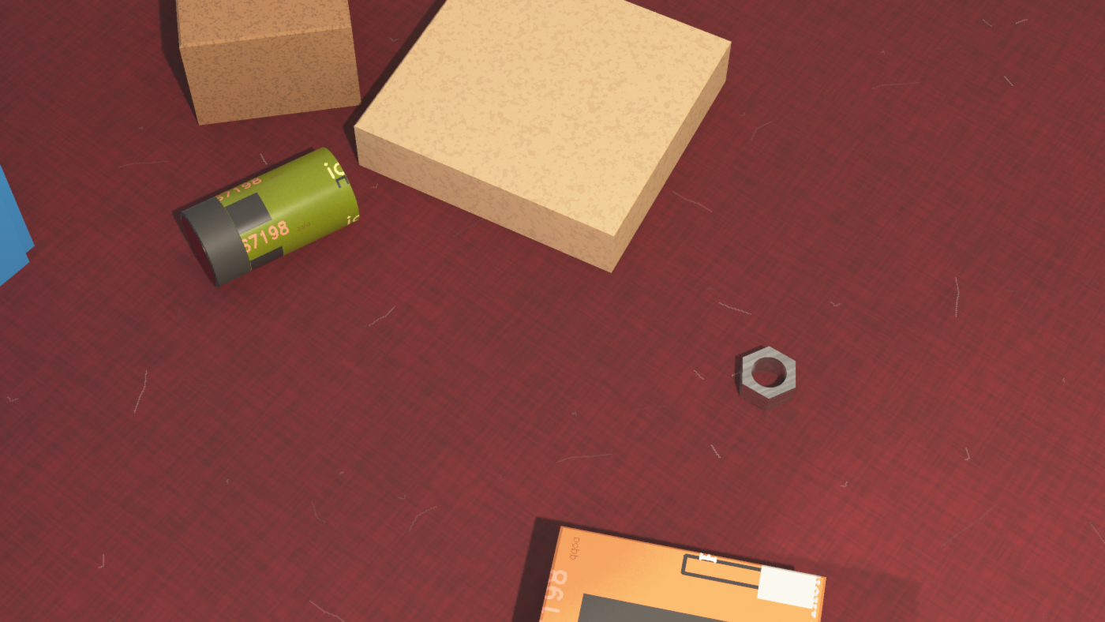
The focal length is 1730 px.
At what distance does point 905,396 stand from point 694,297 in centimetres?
7.3

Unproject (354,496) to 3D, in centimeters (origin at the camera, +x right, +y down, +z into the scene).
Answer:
(-5.8, 5.5, 50.8)

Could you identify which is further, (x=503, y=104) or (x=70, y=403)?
(x=503, y=104)

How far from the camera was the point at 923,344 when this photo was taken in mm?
539

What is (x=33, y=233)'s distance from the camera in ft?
1.829

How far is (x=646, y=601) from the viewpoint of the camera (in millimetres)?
459

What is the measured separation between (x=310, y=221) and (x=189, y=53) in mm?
69

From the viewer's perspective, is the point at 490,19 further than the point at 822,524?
Yes

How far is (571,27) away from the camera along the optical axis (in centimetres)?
57.8

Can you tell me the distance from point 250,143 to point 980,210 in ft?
0.797

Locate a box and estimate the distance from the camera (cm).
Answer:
[546, 115], 55.8 cm

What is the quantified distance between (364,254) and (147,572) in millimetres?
124

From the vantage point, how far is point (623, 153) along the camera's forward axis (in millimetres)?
550

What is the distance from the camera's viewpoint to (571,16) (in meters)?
0.581

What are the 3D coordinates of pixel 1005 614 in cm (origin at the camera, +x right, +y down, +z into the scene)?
(12.9, 8.6, 49.1)

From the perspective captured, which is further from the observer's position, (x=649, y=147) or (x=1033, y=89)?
(x=1033, y=89)

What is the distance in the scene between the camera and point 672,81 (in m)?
0.566

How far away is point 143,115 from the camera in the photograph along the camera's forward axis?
0.584 metres
